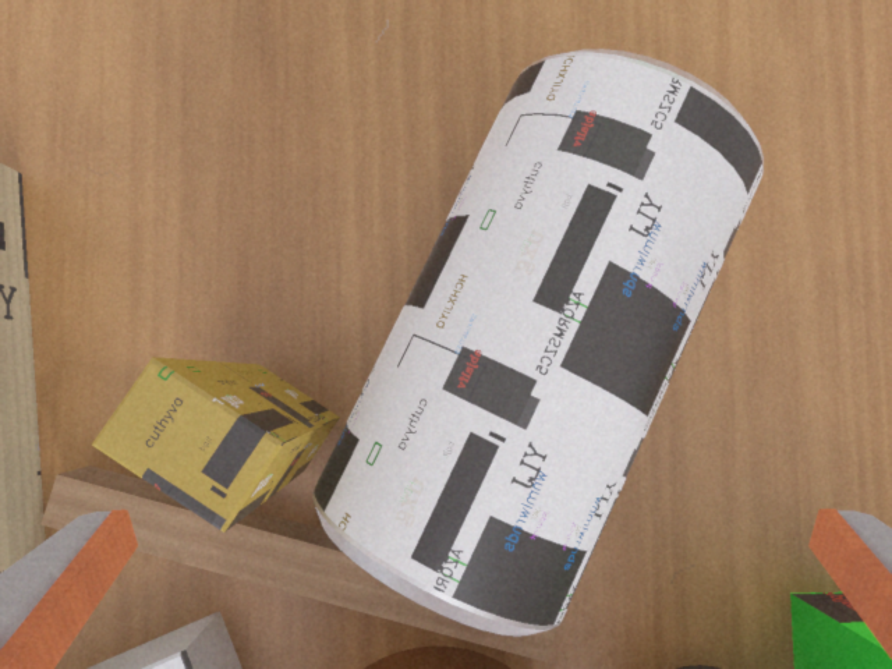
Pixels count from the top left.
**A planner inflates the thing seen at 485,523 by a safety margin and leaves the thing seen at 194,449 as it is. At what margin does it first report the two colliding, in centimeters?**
approximately 0.5 cm

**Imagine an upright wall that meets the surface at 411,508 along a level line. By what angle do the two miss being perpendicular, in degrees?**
approximately 21 degrees

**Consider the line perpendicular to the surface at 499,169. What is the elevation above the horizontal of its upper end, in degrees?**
approximately 38 degrees

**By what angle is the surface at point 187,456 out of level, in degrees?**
approximately 0 degrees

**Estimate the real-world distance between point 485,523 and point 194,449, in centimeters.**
approximately 5.6 cm

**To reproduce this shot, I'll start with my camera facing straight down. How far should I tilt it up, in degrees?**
approximately 4 degrees

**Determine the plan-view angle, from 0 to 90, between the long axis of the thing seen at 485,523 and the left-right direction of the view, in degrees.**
approximately 64 degrees

